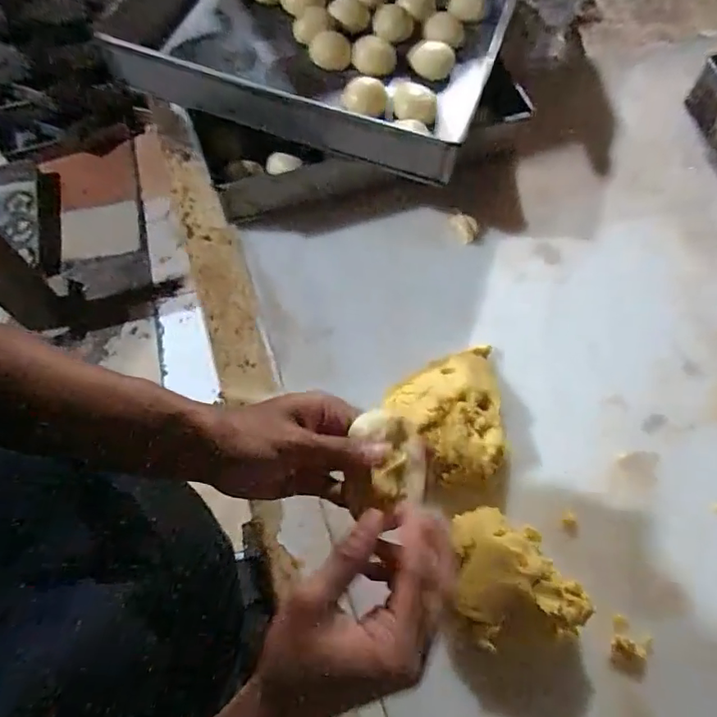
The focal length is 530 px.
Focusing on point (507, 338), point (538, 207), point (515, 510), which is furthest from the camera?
point (538, 207)

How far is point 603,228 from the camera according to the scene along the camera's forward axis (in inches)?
26.81

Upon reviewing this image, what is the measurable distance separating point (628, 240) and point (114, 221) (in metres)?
1.698

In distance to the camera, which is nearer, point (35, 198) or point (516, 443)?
point (516, 443)

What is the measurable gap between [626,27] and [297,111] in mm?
693

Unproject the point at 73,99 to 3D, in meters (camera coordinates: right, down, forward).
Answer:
(-0.918, -0.838, 1.812)

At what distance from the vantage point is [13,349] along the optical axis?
39.2 centimetres

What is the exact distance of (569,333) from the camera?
2.031 ft

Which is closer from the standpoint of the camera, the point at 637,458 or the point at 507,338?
the point at 637,458

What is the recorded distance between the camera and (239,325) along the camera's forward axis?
0.615m

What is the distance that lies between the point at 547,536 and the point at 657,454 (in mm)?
156

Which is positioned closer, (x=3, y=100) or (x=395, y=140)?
(x=395, y=140)

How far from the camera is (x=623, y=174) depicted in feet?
2.344

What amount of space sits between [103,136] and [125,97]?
0.694ft

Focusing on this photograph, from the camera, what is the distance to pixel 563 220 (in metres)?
0.691

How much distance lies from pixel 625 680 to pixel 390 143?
0.583 m

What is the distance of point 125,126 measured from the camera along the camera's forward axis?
187.5 cm

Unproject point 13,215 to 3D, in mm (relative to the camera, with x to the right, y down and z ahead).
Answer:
(-1137, -473, 1854)

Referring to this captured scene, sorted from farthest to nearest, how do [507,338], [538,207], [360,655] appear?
[538,207]
[507,338]
[360,655]

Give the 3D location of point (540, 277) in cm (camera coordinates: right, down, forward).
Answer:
(22.7, -9.9, 64.7)

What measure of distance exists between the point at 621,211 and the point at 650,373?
23.5 centimetres

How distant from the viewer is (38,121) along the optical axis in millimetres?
1864

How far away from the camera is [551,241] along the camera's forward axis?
2.198 ft
